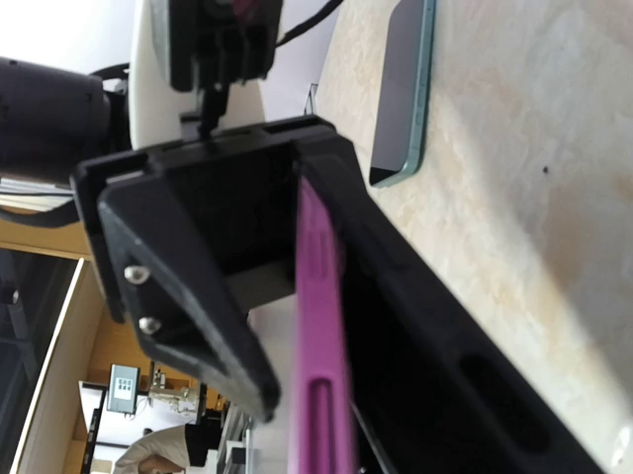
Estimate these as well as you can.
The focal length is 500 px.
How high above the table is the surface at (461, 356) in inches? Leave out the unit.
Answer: 3.2
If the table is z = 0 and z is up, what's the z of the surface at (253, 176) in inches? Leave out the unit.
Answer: 4.3
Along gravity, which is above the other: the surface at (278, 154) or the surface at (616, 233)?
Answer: surface at (278, 154)
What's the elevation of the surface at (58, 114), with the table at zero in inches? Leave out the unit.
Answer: 7.6
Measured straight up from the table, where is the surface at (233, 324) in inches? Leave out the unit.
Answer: 4.4
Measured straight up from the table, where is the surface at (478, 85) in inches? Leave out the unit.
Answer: 0.0
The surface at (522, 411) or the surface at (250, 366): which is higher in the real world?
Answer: surface at (250, 366)
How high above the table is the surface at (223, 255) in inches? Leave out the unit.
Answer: 4.5
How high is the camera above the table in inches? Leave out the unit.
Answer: 4.8
